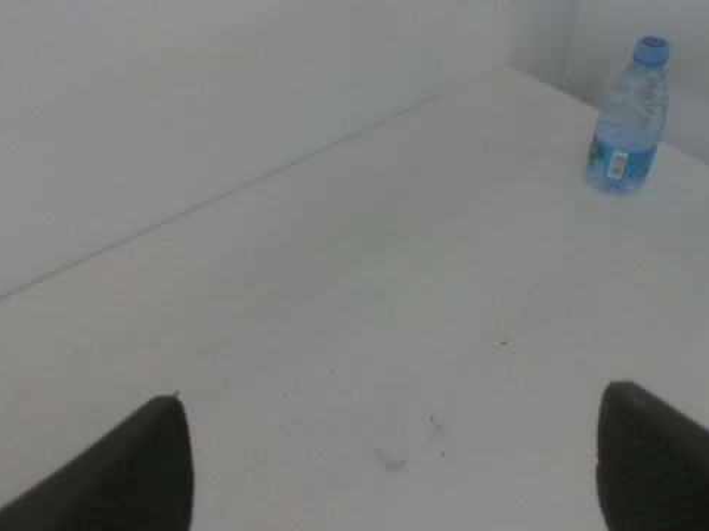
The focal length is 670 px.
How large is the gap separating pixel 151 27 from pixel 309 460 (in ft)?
1.260

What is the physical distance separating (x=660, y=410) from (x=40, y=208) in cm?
61.7

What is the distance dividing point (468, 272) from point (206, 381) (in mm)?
252

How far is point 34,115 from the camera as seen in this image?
56.2 centimetres

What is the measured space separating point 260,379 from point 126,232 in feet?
0.791

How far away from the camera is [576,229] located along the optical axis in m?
0.641

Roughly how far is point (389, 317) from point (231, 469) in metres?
0.182

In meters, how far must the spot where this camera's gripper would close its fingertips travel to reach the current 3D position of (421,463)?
0.395

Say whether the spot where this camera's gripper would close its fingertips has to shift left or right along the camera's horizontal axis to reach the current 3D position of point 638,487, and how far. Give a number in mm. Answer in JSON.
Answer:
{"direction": "right", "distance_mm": 35}

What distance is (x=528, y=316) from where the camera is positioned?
0.575m

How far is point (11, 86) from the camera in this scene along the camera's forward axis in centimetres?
53.6

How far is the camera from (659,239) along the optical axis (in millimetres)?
624

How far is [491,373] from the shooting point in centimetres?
54.0

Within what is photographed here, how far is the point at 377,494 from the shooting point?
1.575ft

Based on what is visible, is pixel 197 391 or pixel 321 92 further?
pixel 321 92

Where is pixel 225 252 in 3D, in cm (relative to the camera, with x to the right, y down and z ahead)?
(-12.6, -1.2, 66.1)

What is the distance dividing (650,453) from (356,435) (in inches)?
16.97

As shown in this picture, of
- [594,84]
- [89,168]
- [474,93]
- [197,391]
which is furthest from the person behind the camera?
[594,84]

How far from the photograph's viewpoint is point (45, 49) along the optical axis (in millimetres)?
535

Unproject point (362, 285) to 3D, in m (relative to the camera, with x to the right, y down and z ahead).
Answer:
(0.008, 0.018, 0.617)

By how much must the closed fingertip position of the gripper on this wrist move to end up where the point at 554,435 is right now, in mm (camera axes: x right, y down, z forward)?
(142, 100, 381)

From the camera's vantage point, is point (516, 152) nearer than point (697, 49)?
Yes

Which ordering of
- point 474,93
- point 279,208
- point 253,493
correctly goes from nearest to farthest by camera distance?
point 253,493
point 279,208
point 474,93

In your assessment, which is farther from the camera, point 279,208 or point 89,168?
point 279,208

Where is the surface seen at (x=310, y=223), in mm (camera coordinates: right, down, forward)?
(-44, -43, 678)

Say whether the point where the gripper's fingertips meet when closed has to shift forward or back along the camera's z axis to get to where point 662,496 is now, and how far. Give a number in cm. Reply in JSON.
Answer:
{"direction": "back", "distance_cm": 2.4}

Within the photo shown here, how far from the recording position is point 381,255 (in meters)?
0.639
